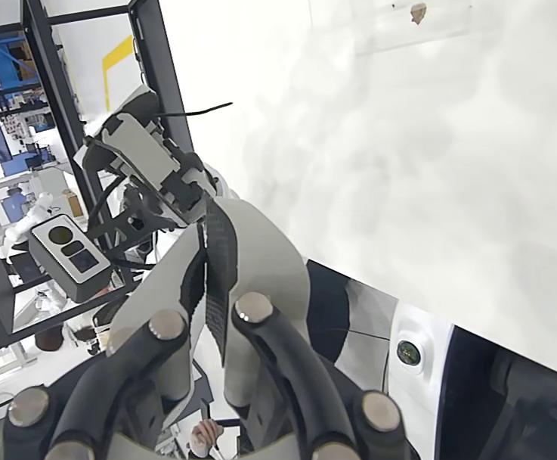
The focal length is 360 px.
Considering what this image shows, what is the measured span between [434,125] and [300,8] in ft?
0.538

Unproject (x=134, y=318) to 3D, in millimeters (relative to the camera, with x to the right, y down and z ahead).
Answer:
(-35, 22, 86)

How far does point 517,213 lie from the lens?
0.259m

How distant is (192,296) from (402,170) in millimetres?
259

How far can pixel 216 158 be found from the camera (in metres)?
0.558

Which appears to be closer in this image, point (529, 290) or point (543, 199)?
point (543, 199)

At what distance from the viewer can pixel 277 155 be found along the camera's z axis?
43.9 cm

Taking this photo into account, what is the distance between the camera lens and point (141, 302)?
91mm

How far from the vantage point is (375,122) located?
0.318m

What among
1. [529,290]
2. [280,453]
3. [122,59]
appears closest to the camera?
[280,453]

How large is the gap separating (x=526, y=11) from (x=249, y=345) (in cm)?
24.1

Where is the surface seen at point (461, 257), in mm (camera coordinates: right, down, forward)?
(140, 22, 307)

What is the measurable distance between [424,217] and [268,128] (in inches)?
8.07

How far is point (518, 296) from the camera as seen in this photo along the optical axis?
11.11 inches

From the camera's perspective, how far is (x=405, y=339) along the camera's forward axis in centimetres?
74.0

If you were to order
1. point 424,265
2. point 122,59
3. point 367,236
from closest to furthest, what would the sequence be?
1. point 424,265
2. point 367,236
3. point 122,59

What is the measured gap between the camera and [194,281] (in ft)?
0.334

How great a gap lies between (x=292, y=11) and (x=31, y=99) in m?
4.011

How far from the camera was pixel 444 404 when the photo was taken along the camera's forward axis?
0.711 meters

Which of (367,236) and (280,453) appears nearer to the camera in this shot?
(280,453)

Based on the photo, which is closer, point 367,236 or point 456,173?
point 456,173

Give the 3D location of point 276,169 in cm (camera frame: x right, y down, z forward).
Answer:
(-0.5, -7.1, 45.3)

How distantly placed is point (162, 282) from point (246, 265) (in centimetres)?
2.3
